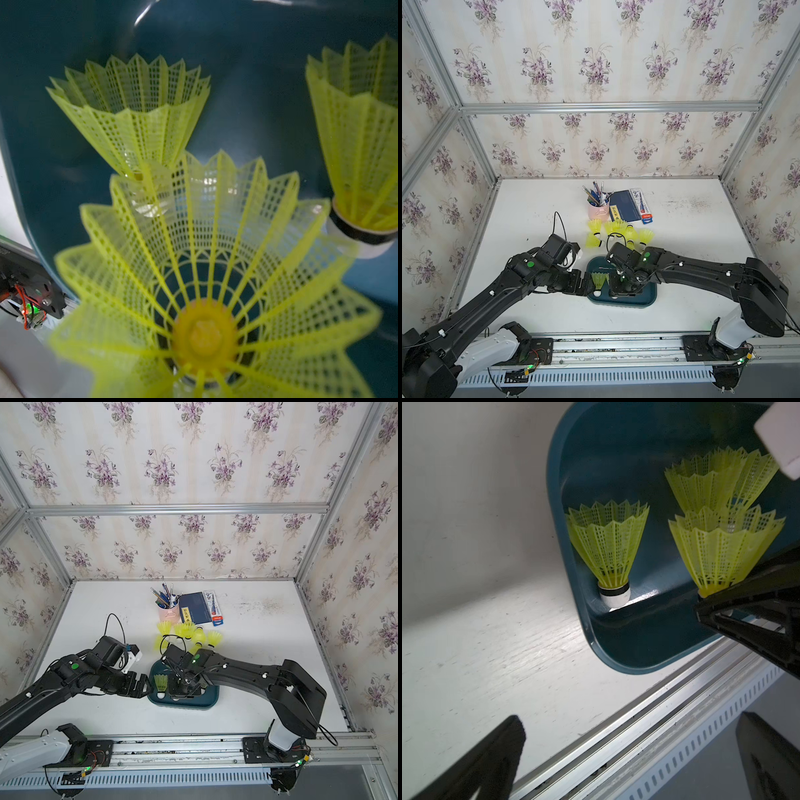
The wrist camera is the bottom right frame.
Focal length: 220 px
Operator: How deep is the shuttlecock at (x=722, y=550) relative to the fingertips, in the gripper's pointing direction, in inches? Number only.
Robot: 3.0
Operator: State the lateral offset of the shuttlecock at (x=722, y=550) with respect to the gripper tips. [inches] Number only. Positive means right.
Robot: +2.2
